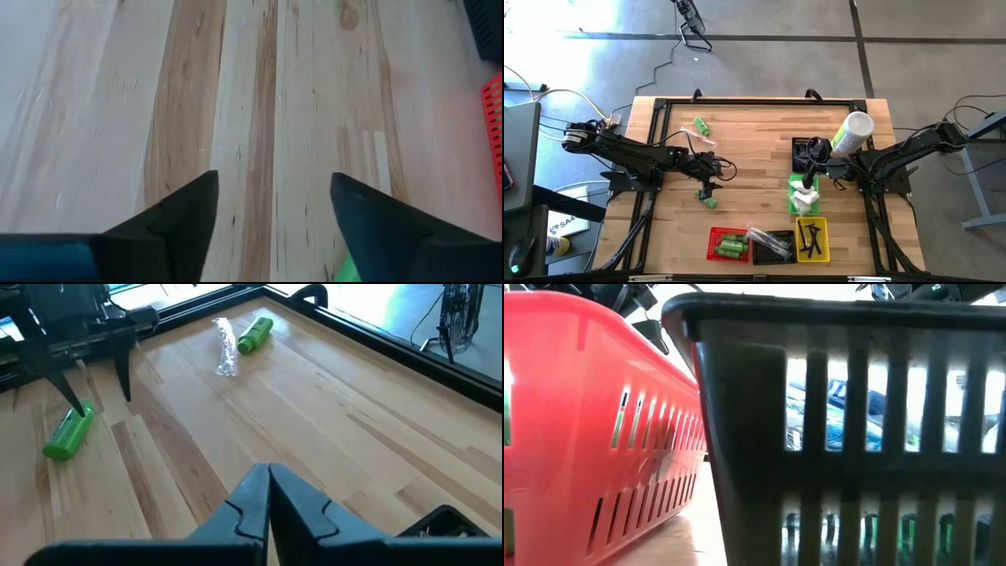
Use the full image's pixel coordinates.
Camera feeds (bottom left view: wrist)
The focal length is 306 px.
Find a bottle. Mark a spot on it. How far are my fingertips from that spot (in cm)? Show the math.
Where the fingertips would meet: pixel (272, 472), depth ≈ 10.9 cm
Bottle: pixel (66, 434), depth ≈ 39.3 cm
Forward = object depth − fingertip depth = 39.3 − 10.9 = 28.4 cm
Right of the fingertips ≈ -24.0 cm
Down from the fingertips ≈ -0.2 cm
Straight-line distance = √(forward² + right² + down²) = √(28.4² + (-24.0)² + (-0.2)²) = 37.2 cm
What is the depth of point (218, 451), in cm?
37.0
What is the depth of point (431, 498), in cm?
29.2
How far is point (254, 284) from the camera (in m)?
0.71
